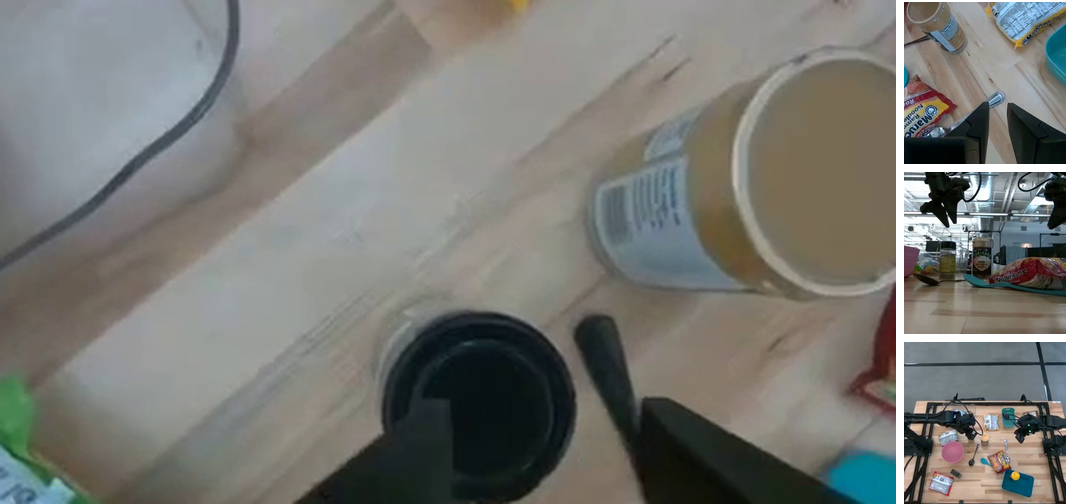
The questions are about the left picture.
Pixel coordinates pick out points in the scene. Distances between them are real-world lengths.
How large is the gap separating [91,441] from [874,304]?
30.2 cm

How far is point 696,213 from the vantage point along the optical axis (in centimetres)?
17.7

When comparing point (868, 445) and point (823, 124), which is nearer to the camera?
point (823, 124)

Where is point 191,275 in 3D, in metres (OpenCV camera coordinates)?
(-0.088, 0.008, 0.251)

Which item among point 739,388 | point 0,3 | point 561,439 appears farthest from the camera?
point 739,388

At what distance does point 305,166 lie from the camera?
257 millimetres

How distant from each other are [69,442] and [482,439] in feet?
0.54

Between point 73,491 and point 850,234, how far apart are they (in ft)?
0.74

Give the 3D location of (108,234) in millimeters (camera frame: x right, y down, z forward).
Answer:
(-114, -5, 248)

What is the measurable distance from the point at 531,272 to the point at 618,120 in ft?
0.22

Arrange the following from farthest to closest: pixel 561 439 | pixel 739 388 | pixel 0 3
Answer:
1. pixel 739 388
2. pixel 0 3
3. pixel 561 439

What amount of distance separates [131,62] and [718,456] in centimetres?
23.6

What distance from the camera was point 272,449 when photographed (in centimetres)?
25.1

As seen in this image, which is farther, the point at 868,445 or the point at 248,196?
the point at 868,445

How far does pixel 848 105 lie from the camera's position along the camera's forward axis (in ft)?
0.54

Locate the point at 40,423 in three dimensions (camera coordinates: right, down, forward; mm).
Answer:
(-137, 58, 243)

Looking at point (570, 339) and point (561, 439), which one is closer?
point (561, 439)

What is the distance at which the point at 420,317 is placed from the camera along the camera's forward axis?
0.26 m

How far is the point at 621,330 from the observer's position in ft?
0.88

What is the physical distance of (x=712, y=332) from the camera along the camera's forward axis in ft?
0.90

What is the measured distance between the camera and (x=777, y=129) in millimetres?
162

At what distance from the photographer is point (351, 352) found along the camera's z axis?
0.26m

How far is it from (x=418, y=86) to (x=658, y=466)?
19.5 centimetres
